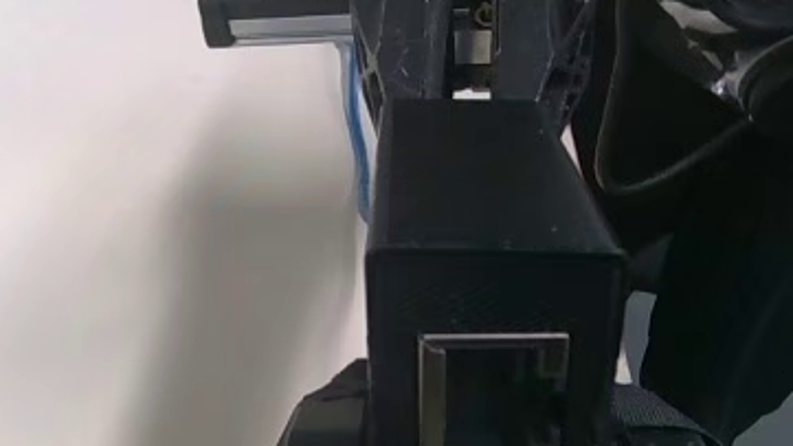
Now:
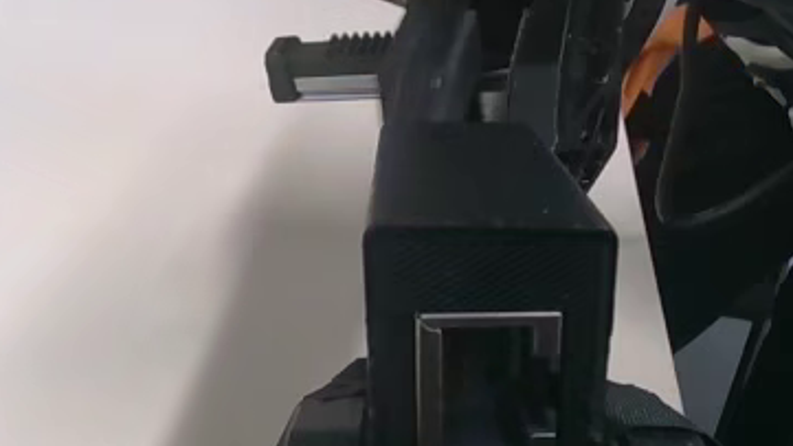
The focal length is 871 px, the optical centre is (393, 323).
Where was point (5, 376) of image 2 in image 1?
out of view
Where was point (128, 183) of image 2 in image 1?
[61, 179]
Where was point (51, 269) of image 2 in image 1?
out of view
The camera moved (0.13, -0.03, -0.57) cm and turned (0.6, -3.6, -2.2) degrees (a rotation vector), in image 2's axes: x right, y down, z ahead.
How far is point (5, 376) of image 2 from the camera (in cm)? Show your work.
Match in image 1: out of view, so can't triangulate
Depth ≈ 20.0 cm
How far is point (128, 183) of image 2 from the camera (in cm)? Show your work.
Match in image 1: (61, 179)
Lens distortion: small
Without the rotation = (61, 179) rotated by (-0.6, 3.6, 2.2) degrees = (128, 180)
Disparity in y = 180 - 183 = -3 px, too small to triangulate
Depth ≈ 28.2 cm
